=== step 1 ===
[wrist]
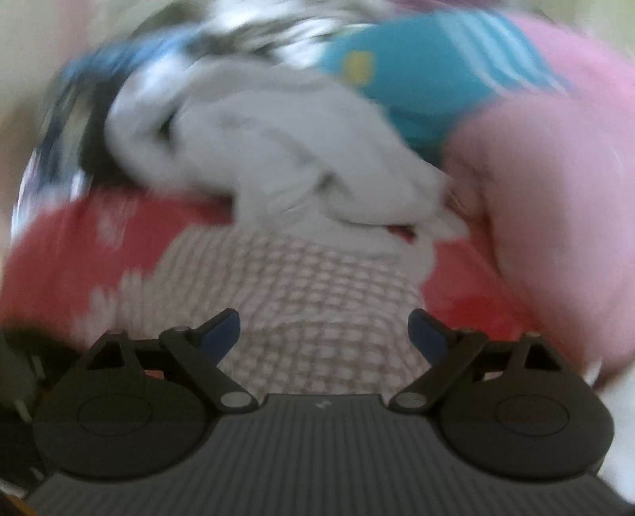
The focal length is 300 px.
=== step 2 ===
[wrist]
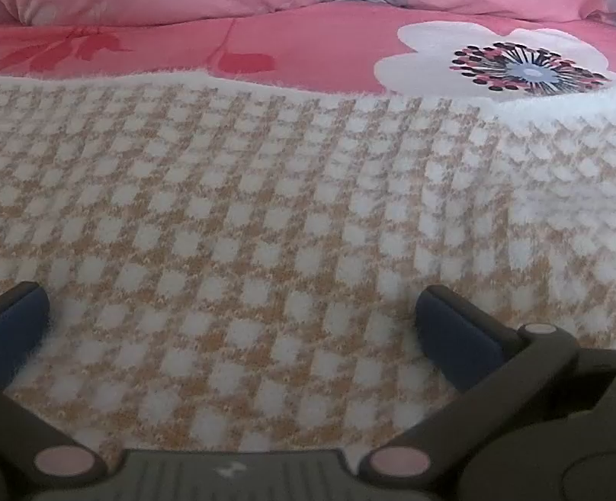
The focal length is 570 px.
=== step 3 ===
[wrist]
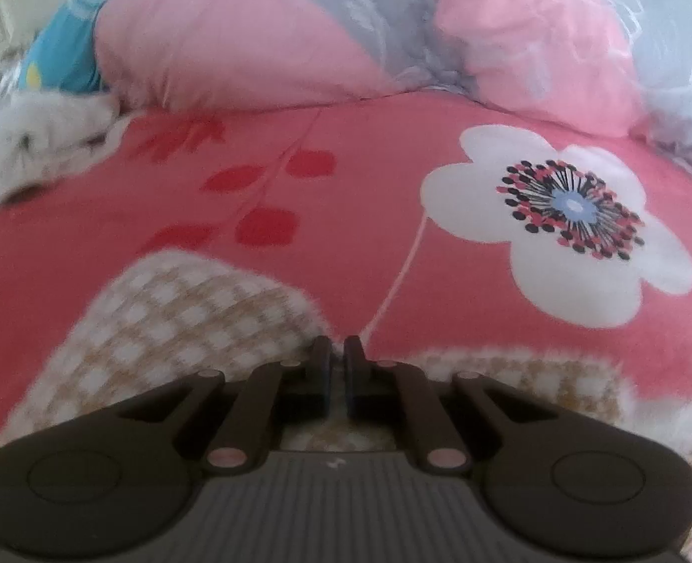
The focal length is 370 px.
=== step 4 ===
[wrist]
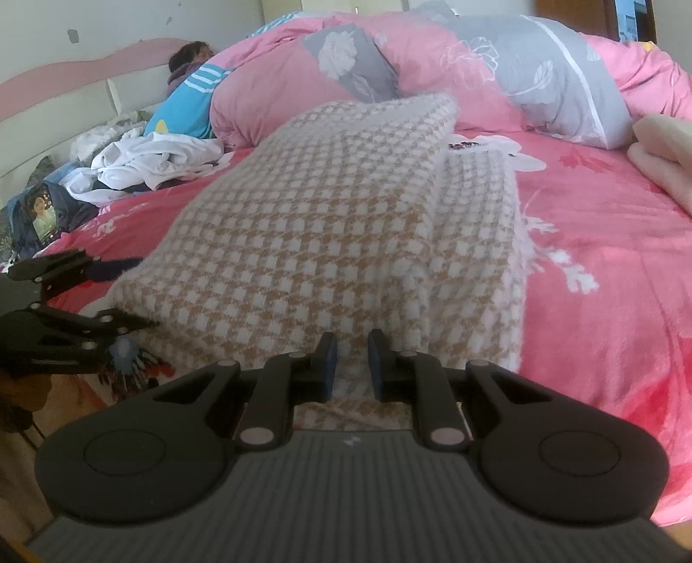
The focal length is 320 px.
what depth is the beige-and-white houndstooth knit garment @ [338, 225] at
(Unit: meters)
0.159m
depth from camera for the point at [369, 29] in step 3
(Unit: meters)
0.326m
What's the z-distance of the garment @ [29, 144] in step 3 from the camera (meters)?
0.317m
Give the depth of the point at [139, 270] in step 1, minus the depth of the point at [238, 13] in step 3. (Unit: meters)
-0.095m
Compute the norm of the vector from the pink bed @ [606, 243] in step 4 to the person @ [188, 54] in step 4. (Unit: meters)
1.760m
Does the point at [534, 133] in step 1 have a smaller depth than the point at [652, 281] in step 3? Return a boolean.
true
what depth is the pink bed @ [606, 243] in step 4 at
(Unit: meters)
0.222m
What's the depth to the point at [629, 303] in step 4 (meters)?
0.163m
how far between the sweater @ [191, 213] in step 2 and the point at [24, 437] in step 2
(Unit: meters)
0.114m
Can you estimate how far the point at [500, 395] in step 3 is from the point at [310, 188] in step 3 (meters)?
0.242m
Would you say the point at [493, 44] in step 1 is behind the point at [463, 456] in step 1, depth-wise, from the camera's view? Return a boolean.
true
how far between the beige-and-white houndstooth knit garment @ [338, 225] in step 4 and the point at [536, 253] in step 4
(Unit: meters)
0.159m
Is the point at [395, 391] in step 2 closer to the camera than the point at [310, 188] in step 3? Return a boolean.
true
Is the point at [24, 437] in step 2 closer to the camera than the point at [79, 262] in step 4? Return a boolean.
true
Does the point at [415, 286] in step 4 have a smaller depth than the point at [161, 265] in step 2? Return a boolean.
true
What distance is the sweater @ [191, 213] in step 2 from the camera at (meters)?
0.169m
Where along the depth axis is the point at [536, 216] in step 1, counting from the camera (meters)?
0.190m
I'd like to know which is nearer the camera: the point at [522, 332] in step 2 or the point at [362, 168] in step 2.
the point at [522, 332] in step 2
